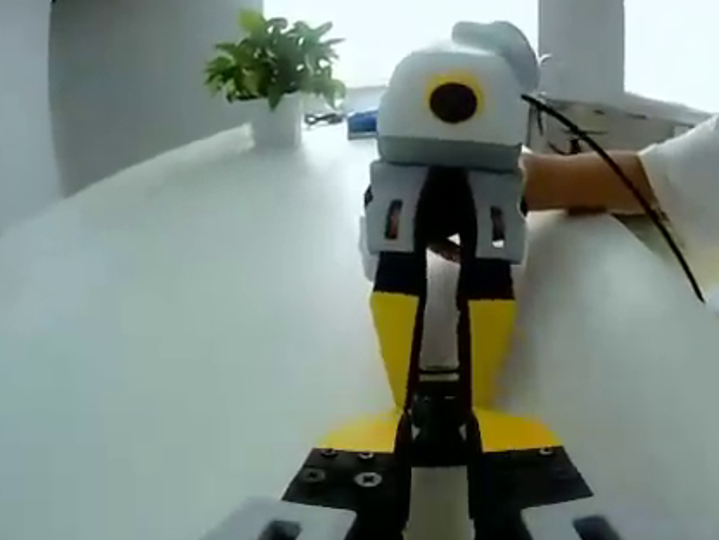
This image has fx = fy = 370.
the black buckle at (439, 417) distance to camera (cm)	13.0
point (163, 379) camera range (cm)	20.0
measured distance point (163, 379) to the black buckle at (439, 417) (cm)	17.0
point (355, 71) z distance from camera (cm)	212.7
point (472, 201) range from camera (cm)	21.4
